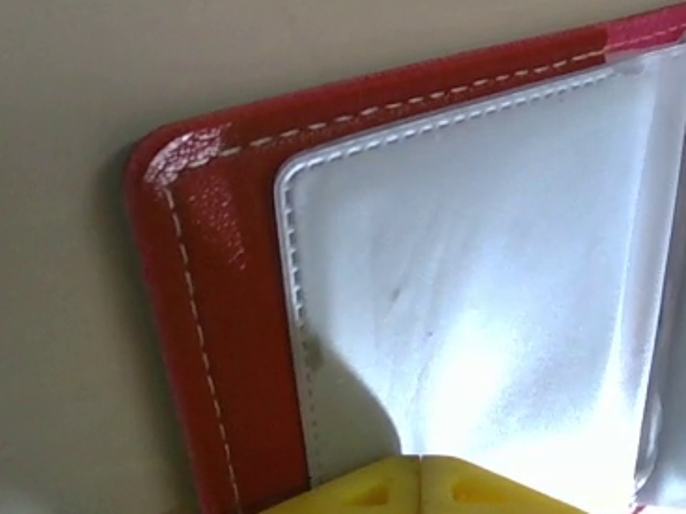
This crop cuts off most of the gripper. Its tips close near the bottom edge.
Does the red stitched cover at 204,172 appear on the right-hand side relative to the gripper?
=> no
What is the up/down distance the TCP must travel in the tool frame to align with the red stitched cover at 204,172 in millimeters?
=> up: 49 mm
